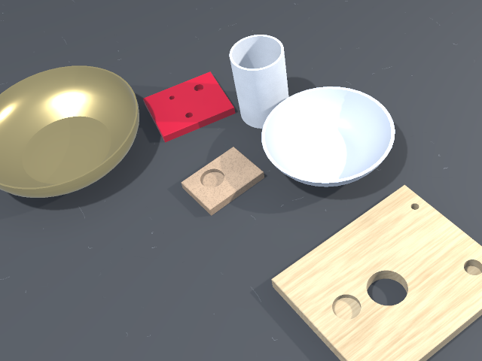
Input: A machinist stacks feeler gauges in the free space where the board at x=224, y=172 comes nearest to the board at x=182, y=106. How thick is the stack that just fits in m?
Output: 0.046
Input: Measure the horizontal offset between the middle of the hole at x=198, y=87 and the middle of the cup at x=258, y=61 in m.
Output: 0.073
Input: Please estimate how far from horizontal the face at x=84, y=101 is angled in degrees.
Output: 30
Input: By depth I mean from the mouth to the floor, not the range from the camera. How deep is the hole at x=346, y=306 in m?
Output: 0.005
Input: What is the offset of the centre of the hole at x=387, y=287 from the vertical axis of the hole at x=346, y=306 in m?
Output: 0.034
